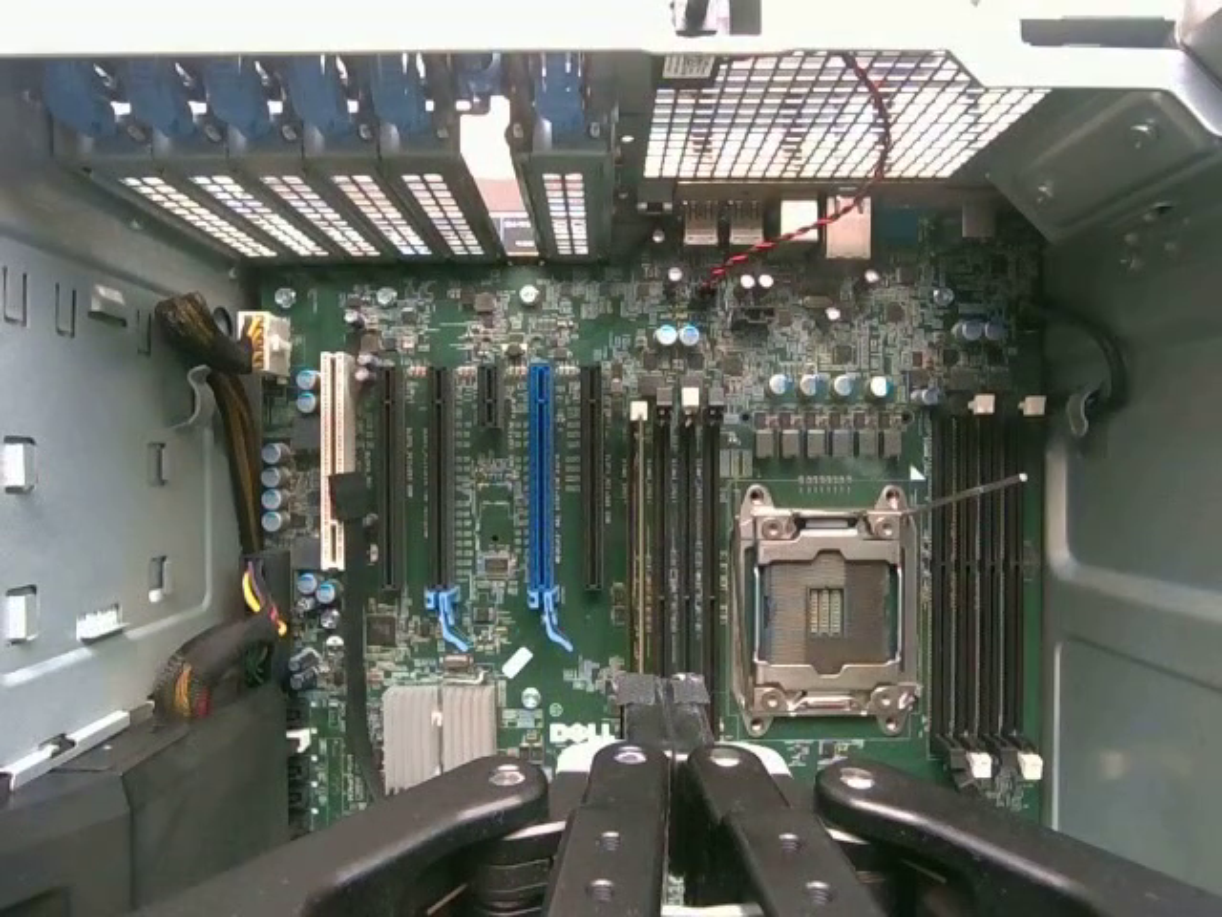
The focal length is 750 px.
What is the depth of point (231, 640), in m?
0.25
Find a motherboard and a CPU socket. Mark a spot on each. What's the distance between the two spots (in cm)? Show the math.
Motherboard: pixel (554, 478), depth ≈ 30.8 cm
CPU socket: pixel (825, 583), depth ≈ 30.7 cm
Difference in the image plane ≈ 11.9 cm
Depth difference = 30.8 - 30.7 = 0.1 cm
Distance = √(difference in the image plane² + depth difference²) = √(11.9² + 0.1²) = 11.9 cm
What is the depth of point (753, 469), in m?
0.31
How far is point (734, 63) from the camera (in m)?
0.19
